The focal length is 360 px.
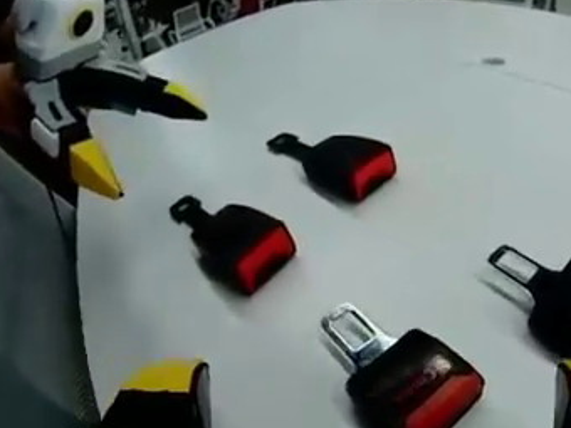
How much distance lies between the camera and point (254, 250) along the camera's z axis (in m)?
0.23

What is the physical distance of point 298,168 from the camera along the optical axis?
351 mm

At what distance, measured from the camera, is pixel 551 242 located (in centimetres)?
19.1

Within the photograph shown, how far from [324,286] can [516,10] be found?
111.8 centimetres

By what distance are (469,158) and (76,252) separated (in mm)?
428

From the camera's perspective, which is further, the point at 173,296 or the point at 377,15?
the point at 377,15

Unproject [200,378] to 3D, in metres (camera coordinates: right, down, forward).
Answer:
(-0.028, 0.049, 0.098)

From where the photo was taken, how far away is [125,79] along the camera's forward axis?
0.906 ft

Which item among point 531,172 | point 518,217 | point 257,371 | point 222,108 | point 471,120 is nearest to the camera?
point 257,371

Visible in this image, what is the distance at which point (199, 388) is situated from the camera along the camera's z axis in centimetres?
9.4

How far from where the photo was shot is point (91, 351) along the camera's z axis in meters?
0.24

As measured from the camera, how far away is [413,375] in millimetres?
134

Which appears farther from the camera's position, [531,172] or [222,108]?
[222,108]

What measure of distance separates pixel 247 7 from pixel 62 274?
4.77 meters

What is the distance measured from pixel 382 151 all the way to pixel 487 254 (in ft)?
0.39

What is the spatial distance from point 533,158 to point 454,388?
0.25 meters

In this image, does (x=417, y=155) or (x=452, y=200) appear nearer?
(x=452, y=200)

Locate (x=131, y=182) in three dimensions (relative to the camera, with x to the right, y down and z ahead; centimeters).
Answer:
(-21.1, -4.2, 45.0)

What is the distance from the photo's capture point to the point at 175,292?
26.2cm

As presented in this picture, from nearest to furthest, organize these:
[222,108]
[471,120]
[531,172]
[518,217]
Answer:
[518,217] < [531,172] < [471,120] < [222,108]

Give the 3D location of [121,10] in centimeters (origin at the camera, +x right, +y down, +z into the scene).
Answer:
(-113.1, -126.5, 184.7)

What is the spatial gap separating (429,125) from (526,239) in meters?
0.20

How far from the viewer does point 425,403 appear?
12.3cm
